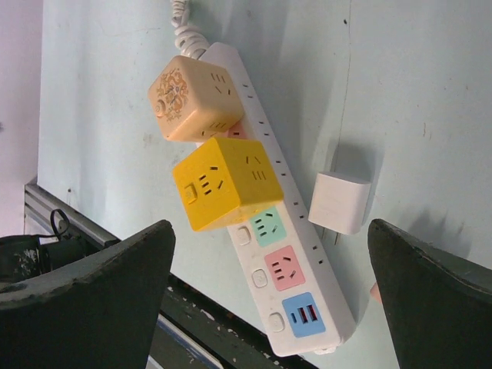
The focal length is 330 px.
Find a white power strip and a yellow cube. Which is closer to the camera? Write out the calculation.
White power strip: at (307, 320), depth ~ 28.0 cm
Yellow cube: at (226, 180), depth ~ 24.7 cm
Comparison: 24.7 < 28.0
Closer: yellow cube
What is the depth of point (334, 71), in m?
0.28
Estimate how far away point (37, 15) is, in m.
0.68
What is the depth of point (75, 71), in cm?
57.3
